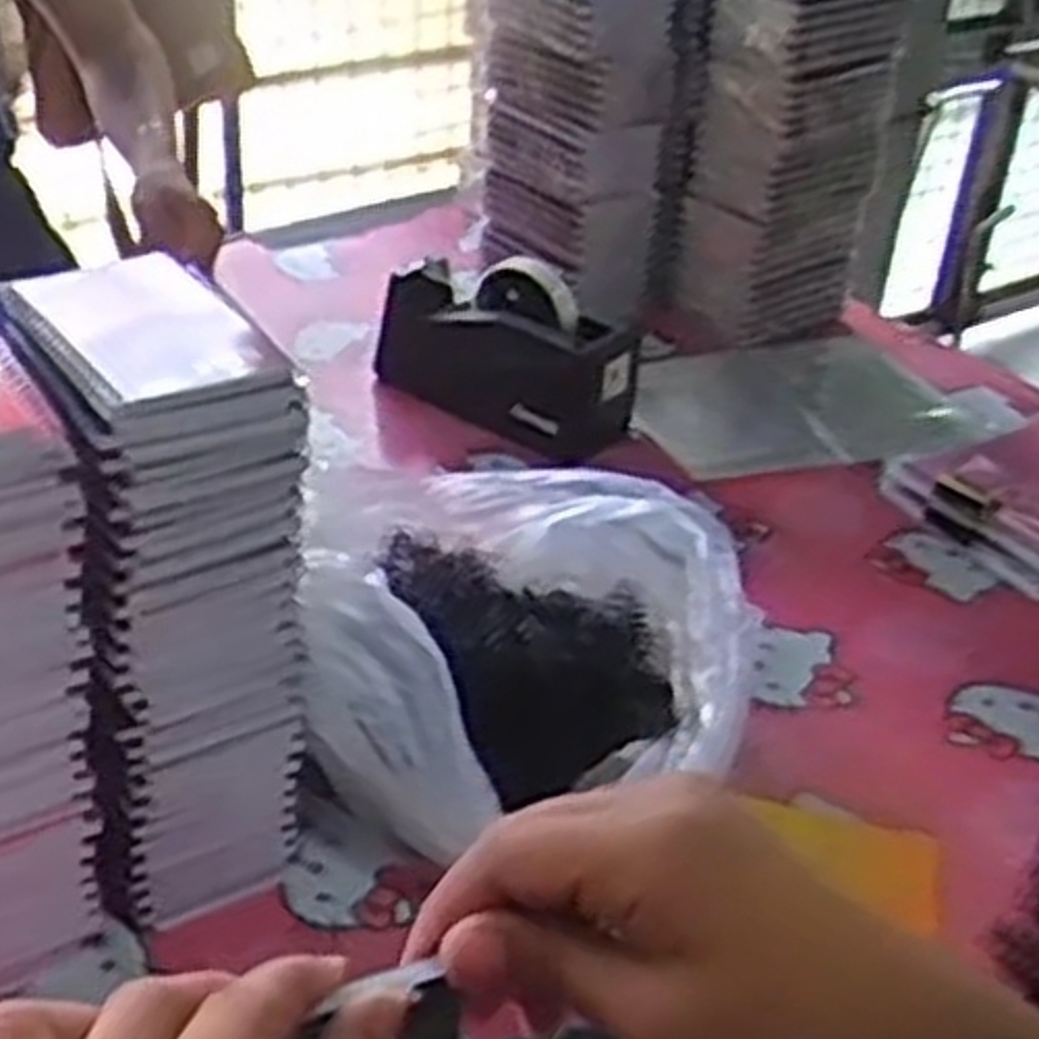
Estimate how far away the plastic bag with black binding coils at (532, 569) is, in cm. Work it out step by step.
Edge pixels: (306, 636), (754, 636)
Physical size ≈ 25.0 cm
Size in the image = 754 - 306 = 448 px
Focal length ≈ 1550 px
Depth = focal length × physical size / size in the image = 1550 × 25.0 / 448 = 86.5 cm
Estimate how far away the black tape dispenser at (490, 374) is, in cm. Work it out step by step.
Edge pixels: (387, 288), (635, 401)
Physical size ≈ 20.6 cm
Size in the image = √((635 - 387)² + (401 - 288)²) = 273 px
Depth = focal length × physical size / size in the image = 1550 × 20.6 / 273 = 117.0 cm
